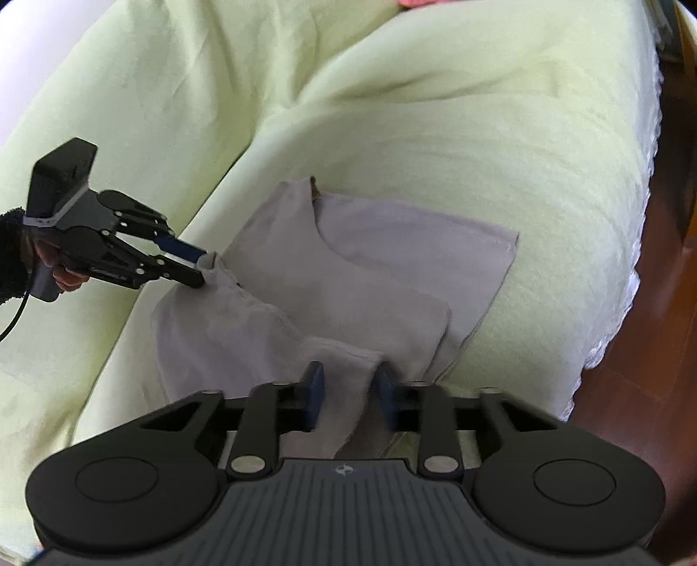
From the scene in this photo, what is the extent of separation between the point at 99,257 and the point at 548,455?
0.265m

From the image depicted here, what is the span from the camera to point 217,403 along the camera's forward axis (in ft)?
0.271

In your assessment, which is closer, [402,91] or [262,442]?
[262,442]

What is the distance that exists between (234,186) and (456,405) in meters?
0.466

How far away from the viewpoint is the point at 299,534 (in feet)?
0.123

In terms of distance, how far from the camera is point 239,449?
0.196 feet

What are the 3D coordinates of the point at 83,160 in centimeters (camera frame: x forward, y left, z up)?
(19.1, 21.9, 11.1)

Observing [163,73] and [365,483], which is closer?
[365,483]

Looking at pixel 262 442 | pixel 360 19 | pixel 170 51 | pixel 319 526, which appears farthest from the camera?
pixel 360 19

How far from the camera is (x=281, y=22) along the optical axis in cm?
43.3

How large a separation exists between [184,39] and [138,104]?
5.33 inches

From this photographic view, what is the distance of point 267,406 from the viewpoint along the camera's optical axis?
0.081 meters

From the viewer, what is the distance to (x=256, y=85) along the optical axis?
490mm

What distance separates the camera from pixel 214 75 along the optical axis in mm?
431

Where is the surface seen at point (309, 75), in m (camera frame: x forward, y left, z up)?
(0.525, 0.066, 0.420)

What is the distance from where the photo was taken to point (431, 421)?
0.073 meters

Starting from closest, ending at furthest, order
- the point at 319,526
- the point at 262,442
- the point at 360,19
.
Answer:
the point at 319,526, the point at 262,442, the point at 360,19

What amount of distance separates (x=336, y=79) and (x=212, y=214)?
1.046 ft

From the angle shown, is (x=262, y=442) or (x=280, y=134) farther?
(x=280, y=134)

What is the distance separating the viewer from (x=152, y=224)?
257 millimetres

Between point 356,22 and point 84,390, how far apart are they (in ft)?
3.147

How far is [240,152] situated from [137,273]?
1.331 feet

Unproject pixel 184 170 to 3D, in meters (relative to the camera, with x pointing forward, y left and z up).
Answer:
(0.478, 0.270, 0.208)
